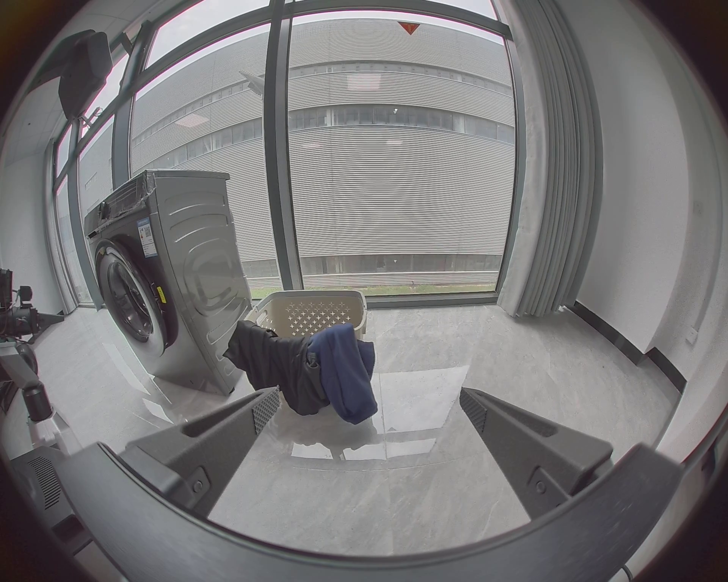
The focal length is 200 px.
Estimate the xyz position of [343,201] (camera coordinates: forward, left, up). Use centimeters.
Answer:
(107.2, 11.5, 50.8)

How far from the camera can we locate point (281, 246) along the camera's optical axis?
1010 mm

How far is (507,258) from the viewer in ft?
3.930

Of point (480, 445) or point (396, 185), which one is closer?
point (480, 445)

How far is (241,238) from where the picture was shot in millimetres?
1118

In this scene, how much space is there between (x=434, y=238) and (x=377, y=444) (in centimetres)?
111.5

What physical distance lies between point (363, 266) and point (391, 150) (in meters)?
0.713

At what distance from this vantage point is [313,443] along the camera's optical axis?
517 millimetres

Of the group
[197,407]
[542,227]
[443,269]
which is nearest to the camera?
[197,407]

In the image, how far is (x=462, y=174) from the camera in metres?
1.004

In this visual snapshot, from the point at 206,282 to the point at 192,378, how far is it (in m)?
0.407

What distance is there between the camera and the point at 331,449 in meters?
0.502

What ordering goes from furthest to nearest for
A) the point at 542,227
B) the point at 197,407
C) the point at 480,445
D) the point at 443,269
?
the point at 443,269 > the point at 542,227 > the point at 197,407 > the point at 480,445

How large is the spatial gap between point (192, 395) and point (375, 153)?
1.490 m

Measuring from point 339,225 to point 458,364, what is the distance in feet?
3.182

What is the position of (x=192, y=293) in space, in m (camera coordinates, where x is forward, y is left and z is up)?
(0.507, 0.544, -0.011)

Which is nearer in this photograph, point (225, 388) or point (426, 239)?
point (225, 388)

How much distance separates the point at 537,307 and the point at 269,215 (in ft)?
5.786

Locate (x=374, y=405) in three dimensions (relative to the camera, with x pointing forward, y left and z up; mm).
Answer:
(535, -33, -340)

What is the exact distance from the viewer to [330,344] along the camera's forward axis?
1.592 feet

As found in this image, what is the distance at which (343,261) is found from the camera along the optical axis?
1.231m

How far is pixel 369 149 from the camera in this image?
949mm

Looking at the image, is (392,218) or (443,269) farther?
(443,269)
